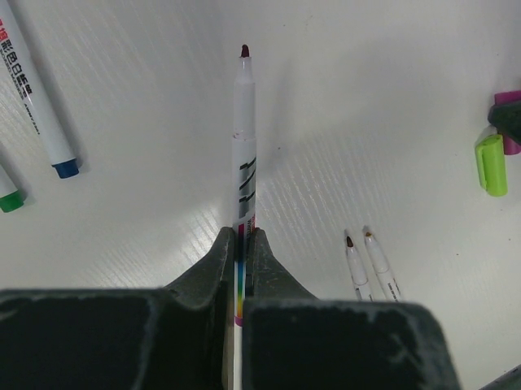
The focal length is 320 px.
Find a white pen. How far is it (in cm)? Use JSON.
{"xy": [15, 53], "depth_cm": 12.8}
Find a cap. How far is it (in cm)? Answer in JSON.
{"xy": [489, 149], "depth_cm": 19.9}
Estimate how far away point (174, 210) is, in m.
0.171
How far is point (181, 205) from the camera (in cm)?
17.1
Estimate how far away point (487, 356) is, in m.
0.277
